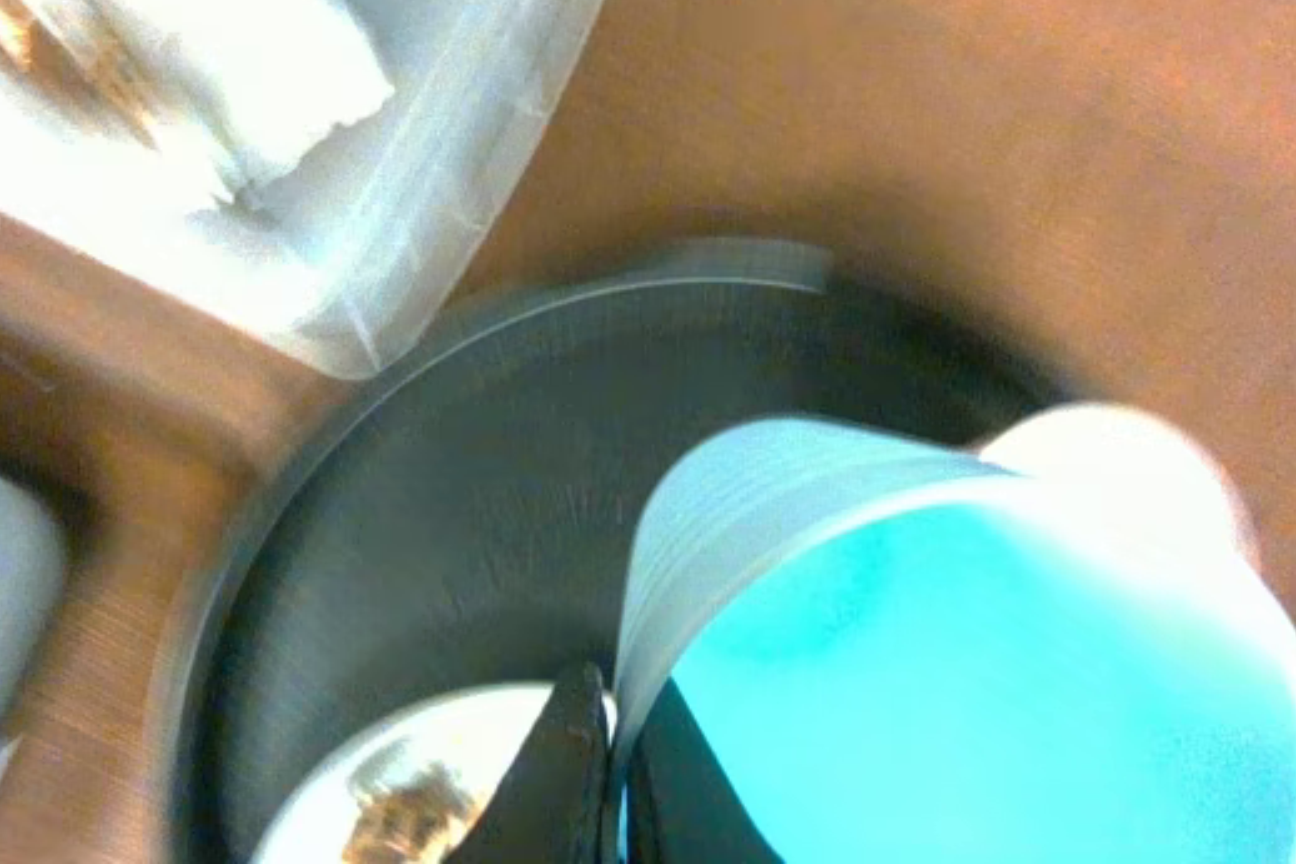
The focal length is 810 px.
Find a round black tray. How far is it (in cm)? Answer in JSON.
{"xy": [425, 565], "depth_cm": 28.5}
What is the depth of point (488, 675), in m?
0.286
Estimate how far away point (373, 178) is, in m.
0.285
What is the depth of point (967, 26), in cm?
30.3
